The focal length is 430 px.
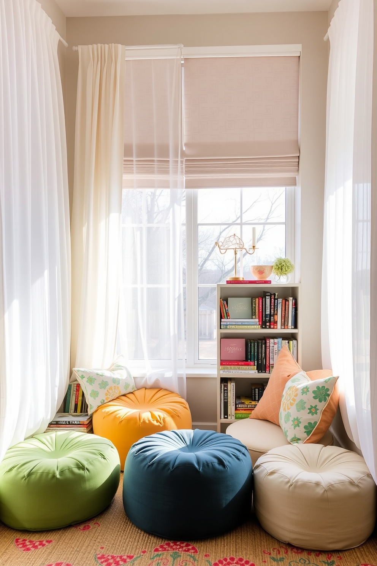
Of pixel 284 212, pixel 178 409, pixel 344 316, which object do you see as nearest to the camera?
pixel 344 316

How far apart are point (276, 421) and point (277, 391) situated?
17 cm

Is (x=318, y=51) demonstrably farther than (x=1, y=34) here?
Yes

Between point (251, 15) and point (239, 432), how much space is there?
275 centimetres

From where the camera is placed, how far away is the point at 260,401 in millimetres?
2686

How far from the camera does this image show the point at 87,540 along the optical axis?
76.2 inches

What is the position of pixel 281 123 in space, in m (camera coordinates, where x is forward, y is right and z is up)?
(3.03, 0.65, 1.11)

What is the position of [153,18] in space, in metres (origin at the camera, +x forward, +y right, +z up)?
(3.02, -0.24, 1.84)

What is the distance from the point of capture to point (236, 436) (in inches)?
96.7

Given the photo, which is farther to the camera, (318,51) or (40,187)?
(318,51)

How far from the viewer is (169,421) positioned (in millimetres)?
2562

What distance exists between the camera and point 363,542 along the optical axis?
6.22ft

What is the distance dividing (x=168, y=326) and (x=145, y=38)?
2.02 m

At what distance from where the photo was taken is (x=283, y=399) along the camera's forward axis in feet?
8.18

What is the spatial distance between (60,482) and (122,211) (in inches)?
69.8

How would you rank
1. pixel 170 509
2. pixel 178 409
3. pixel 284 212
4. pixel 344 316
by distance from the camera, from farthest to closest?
pixel 284 212 > pixel 178 409 > pixel 344 316 > pixel 170 509

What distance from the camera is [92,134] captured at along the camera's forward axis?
2.94 meters

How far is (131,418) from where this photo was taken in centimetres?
254

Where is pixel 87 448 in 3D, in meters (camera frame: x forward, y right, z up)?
(2.21, -0.51, -0.84)

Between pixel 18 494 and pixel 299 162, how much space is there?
2599 millimetres

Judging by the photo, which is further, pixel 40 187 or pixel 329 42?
pixel 329 42

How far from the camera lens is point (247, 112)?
120 inches

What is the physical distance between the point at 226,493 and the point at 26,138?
79.8 inches
